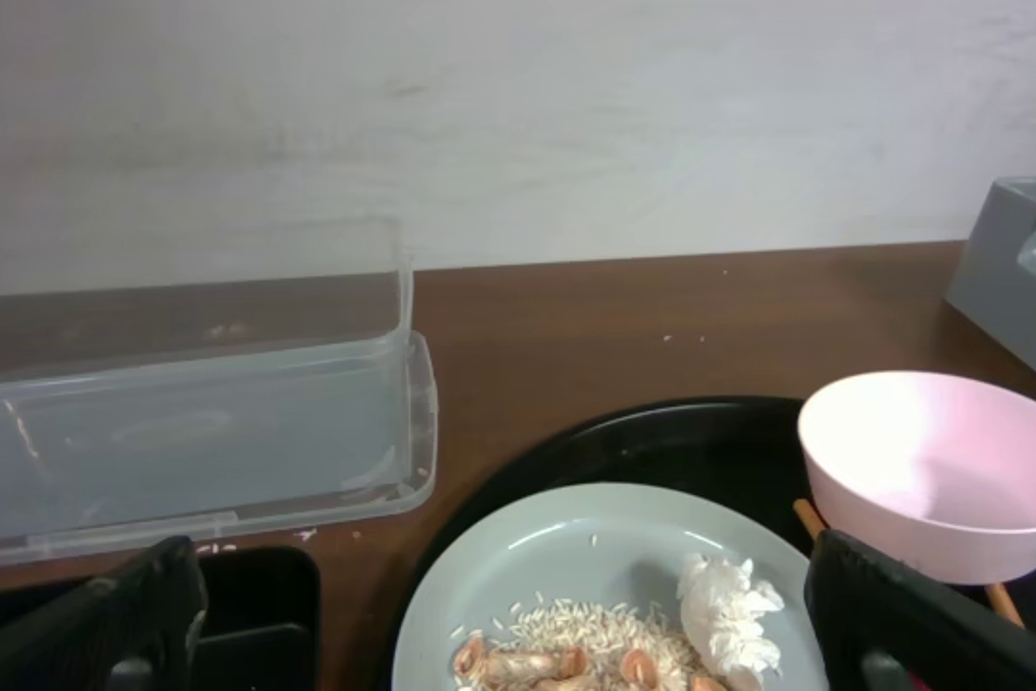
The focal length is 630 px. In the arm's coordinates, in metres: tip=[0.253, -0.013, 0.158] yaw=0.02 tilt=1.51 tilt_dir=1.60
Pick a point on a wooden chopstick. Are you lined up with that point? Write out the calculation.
Wooden chopstick: pixel (1000, 592)
Where the gripper would land if it went straight down: below the image
Error right in the image ≈ 0.206 m
Error up in the image ≈ 0.113 m
Image right, in the arm's axes = (cos(yaw), sin(yaw)) = (cos(0.02), sin(0.02)) = (1.000, 0.020)
Image up, in the arm's axes = (-sin(yaw), cos(yaw)) = (-0.020, 1.000)
Move = error right × image right + error up × image up = 0.206 × (1.000, 0.020) + 0.113 × (-0.020, 1.000) = (0.204, 0.117) m
New position = tip + move = (0.253, -0.013) + (0.204, 0.117) = (0.457, 0.104) m
Distance to move = √(0.204² + 0.117²) = 0.235 m
Lined up (within 0.02 m)? 0.235 ≥ 0.02, so no
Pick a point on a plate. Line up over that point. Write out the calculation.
Plate: pixel (528, 553)
Where the gripper would land if it went straight down: below the image
Error right in the image ≈ 0.005 m
Error up in the image ≈ 0.146 m
Image right, in the arm's axes = (cos(yaw), sin(yaw)) = (cos(0.02), sin(0.02)) = (1.000, 0.020)
Image up, in the arm's axes = (-sin(yaw), cos(yaw)) = (-0.020, 1.000)
Move = error right × image right + error up × image up = 0.005 × (1.000, 0.020) + 0.146 × (-0.020, 1.000) = (0.002, 0.146) m
New position = tip + move = (0.253, -0.013) + (0.002, 0.146) = (0.255, 0.133) m
Distance to move = √(0.002² + 0.146²) = 0.146 m
Already lined up (within 0.02 m)? 0.146 ≥ 0.02, so no
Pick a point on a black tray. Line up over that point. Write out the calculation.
Black tray: pixel (710, 448)
Where the gripper would land if it went straight down: below the image
Error right in the image ≈ 0.111 m
Error up in the image ≈ 0.220 m
Image right, in the arm's axes = (cos(yaw), sin(yaw)) = (cos(0.02), sin(0.02)) = (1.000, 0.020)
Image up, in the arm's axes = (-sin(yaw), cos(yaw)) = (-0.020, 1.000)
Move = error right × image right + error up × image up = 0.111 × (1.000, 0.020) + 0.220 × (-0.020, 1.000) = (0.107, 0.222) m
New position = tip + move = (0.253, -0.013) + (0.107, 0.222) = (0.360, 0.209) m
Distance to move = √(0.107² + 0.222²) = 0.246 m
Already lined up (within 0.02 m)? 0.246 ≥ 0.02, so no
